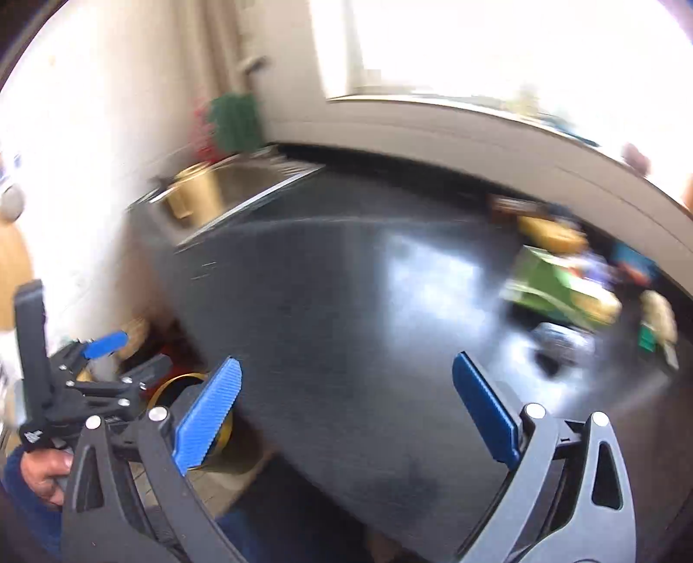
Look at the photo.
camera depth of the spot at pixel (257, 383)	278mm
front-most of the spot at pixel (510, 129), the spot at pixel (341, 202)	The spot at pixel (510, 129)
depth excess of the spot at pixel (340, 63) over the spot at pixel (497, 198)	88mm
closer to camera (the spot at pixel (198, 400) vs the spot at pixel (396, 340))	The spot at pixel (198, 400)
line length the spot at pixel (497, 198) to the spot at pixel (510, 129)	142mm
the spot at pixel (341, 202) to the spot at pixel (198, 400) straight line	514mm
